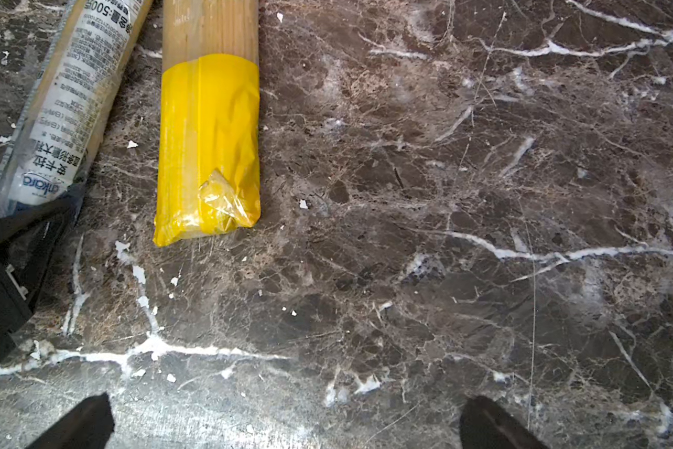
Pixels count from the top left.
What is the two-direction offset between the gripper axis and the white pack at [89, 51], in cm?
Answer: left: 14.0, then up: 7.0
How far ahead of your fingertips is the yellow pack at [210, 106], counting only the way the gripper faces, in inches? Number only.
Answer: 8.0
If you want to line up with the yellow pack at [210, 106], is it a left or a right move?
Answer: left
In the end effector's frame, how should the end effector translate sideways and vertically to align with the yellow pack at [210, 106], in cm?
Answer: left: 5.1, then up: 3.6
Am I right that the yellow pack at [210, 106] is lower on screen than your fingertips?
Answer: no
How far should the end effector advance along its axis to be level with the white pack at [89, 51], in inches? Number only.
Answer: 8.8
